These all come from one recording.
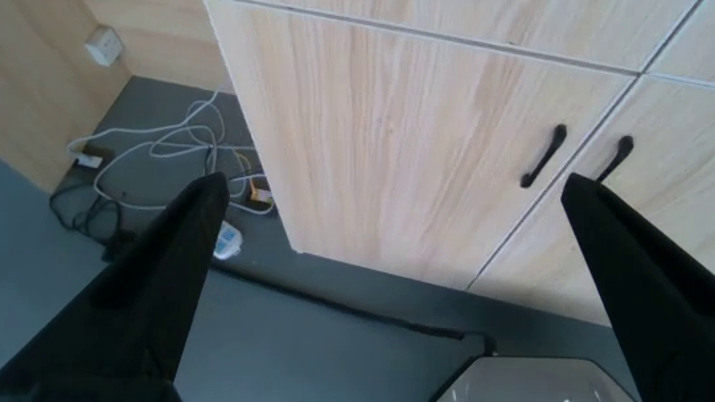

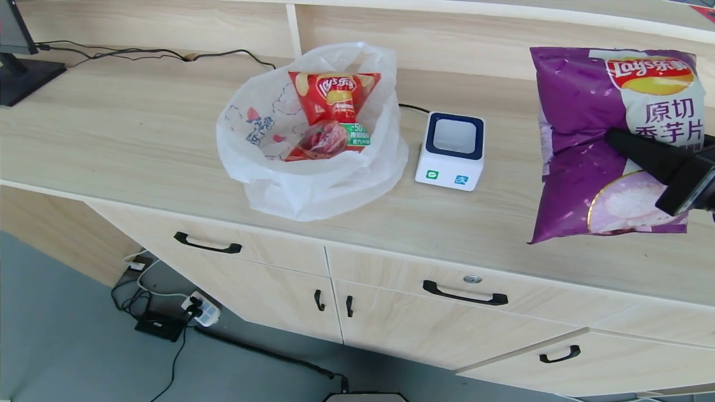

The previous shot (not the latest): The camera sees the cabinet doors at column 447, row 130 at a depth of 545 mm.
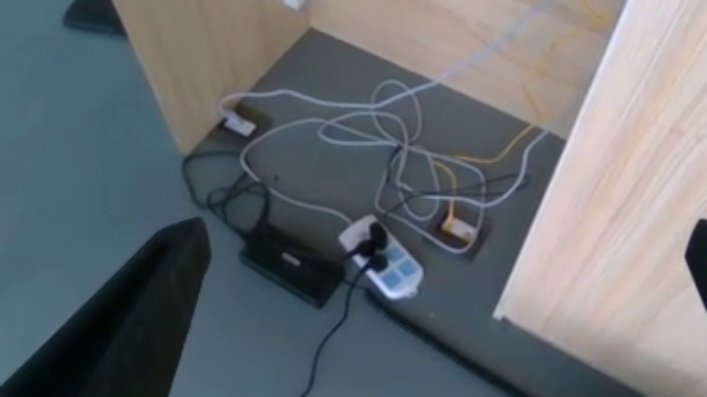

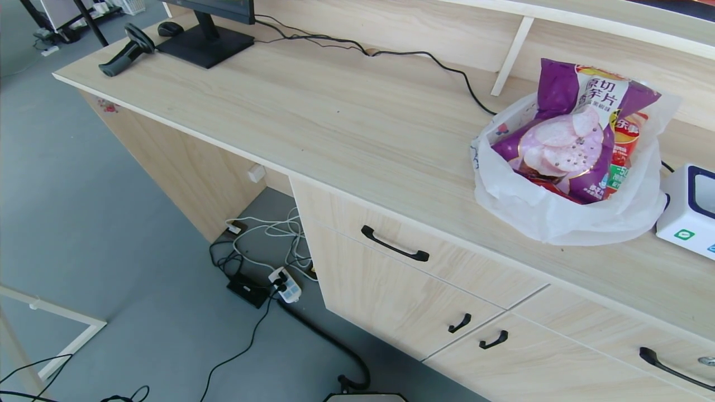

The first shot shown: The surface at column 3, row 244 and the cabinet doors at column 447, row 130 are 1149 mm apart.
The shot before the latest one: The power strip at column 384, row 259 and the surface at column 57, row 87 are 768 mm apart.
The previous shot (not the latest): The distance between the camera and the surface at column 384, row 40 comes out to 1343 mm.
